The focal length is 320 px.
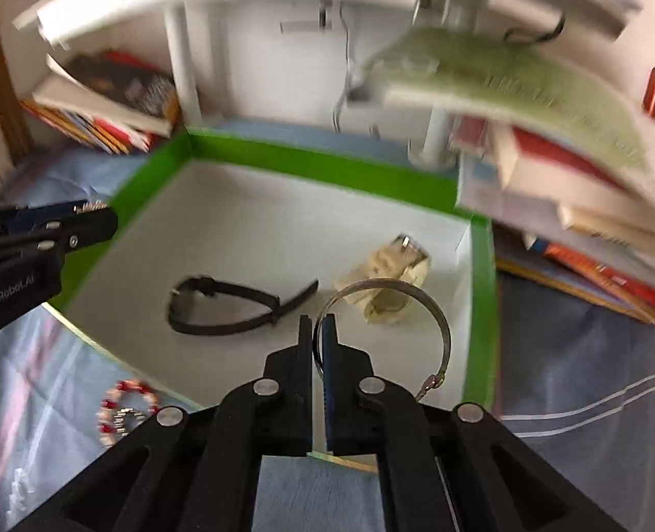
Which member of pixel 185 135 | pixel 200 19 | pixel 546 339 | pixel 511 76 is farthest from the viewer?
pixel 200 19

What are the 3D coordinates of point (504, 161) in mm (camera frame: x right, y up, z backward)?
(113, 64, -169)

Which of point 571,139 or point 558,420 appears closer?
point 571,139

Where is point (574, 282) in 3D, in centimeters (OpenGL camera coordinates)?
(22.7, -2.0, -22.5)

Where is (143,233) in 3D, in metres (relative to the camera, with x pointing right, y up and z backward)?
(-0.159, 0.026, -0.240)

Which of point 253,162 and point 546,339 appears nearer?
point 546,339

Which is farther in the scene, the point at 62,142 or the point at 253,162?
the point at 62,142

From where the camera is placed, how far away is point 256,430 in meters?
0.067

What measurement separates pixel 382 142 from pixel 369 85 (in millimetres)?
266

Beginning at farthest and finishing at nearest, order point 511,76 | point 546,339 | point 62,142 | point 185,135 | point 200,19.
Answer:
point 62,142 → point 200,19 → point 185,135 → point 546,339 → point 511,76

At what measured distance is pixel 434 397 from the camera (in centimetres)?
18.8

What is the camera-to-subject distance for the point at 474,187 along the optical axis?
204mm

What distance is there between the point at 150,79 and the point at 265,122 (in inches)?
7.96

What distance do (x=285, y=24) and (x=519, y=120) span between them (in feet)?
1.154

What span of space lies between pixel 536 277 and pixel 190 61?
18.60 inches

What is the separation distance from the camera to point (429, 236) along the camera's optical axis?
10.22 inches

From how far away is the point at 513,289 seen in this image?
0.238 m

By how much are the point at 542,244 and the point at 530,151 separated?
0.078 meters

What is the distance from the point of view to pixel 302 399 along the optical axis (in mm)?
79

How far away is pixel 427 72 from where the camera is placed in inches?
6.06

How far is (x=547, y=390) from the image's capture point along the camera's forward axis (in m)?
0.187

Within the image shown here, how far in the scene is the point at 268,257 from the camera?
0.257 m

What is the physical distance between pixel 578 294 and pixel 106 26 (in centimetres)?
77.3
